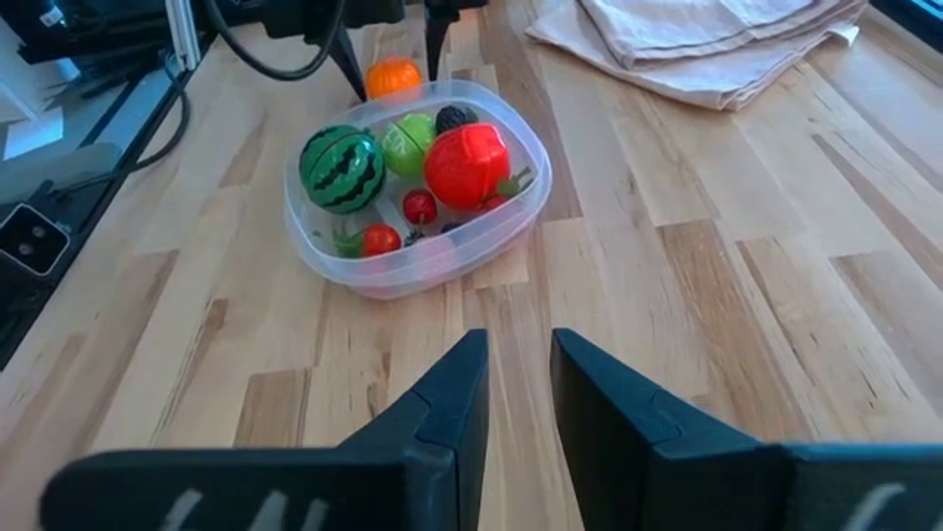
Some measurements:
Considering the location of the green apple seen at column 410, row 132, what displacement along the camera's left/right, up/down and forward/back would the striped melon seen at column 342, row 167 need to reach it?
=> right: 3.8 cm, up: 3.0 cm, forward: 2.9 cm
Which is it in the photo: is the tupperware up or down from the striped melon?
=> down
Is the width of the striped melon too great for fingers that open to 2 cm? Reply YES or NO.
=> YES
